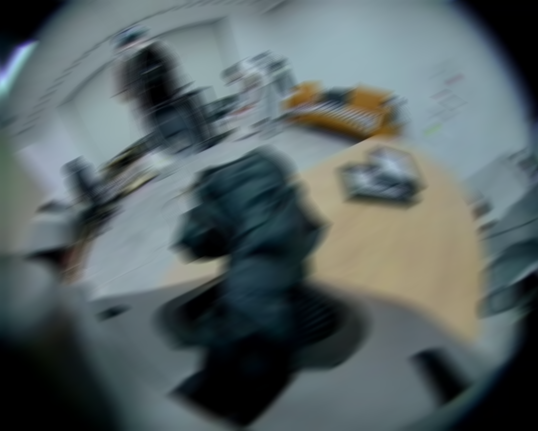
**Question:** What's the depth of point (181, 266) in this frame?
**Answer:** 19.2 cm

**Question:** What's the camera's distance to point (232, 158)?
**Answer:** 156.1 cm

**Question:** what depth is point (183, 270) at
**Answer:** 18.7 cm

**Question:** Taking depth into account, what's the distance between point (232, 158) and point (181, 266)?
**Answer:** 163.2 cm

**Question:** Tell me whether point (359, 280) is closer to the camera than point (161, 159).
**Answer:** Yes

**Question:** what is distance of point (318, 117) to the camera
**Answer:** 145.3 cm

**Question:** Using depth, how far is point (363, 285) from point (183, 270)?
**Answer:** 26.9 cm

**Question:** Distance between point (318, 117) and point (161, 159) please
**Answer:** 246.1 cm

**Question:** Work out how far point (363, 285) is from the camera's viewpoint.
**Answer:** 12.3 cm

